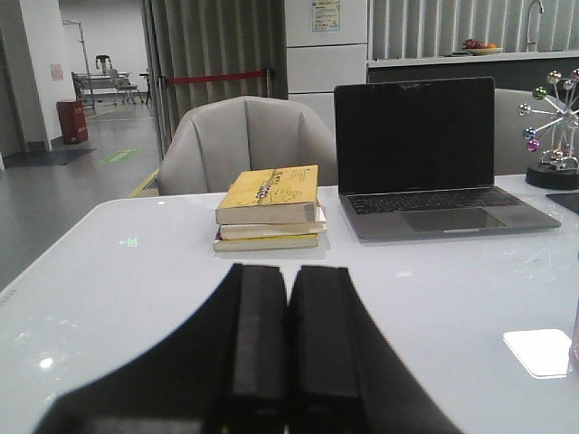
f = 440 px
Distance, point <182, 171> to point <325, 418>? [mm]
1070 millimetres.
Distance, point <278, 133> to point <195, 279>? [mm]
682 millimetres.
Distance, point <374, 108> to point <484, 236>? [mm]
308 millimetres.
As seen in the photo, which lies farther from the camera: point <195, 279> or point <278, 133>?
Point <278, 133>.
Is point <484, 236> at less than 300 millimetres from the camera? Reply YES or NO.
NO.
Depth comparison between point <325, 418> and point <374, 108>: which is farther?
Point <374, 108>.
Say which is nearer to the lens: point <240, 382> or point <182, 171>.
Point <240, 382>.
